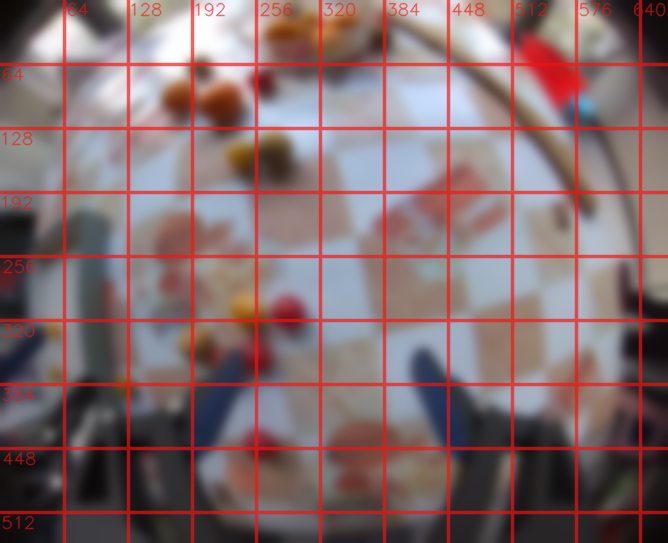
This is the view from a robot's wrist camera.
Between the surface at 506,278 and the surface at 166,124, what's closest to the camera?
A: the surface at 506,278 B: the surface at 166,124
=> A
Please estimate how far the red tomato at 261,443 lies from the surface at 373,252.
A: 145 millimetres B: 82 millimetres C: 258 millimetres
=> A
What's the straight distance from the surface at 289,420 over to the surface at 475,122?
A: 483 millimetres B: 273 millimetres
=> B
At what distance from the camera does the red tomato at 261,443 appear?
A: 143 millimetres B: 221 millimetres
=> A
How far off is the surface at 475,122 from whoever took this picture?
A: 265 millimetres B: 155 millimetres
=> B
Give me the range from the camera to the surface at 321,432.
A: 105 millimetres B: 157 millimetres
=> B
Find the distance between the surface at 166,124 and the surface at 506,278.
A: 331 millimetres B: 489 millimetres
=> A
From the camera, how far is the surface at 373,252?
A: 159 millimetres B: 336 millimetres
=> A
